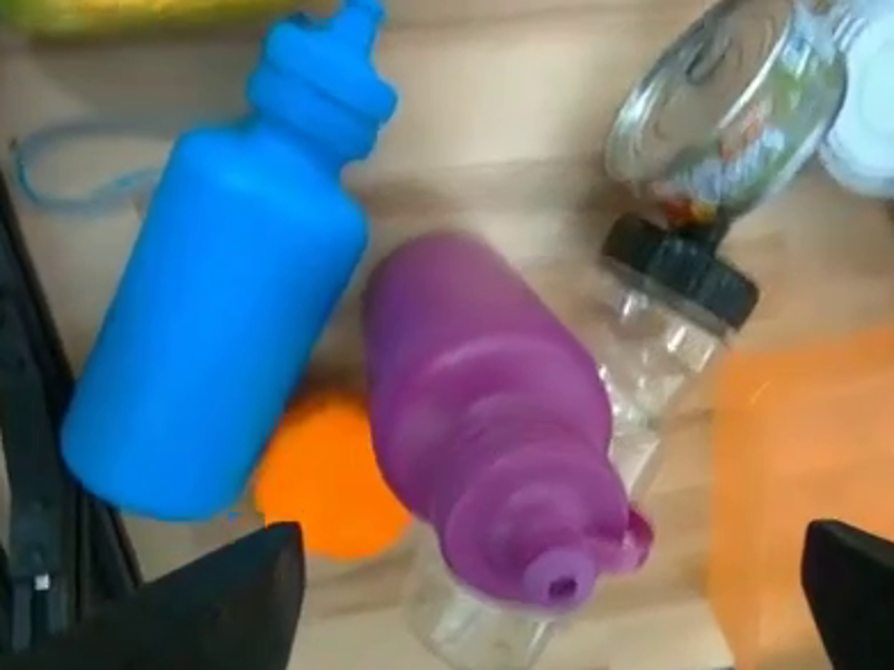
1. To keep a tool well away from the purple bottle at [497, 447], on which side of the blue bottle at [211, 298] should it wait, left or right in the image?
left
2. If a box is put right beside the purple bottle at [497, 447] on its left-hand side in the picture, is it horizontally closer to the blue bottle at [211, 298] than the purple bottle at [497, 447] is?
yes
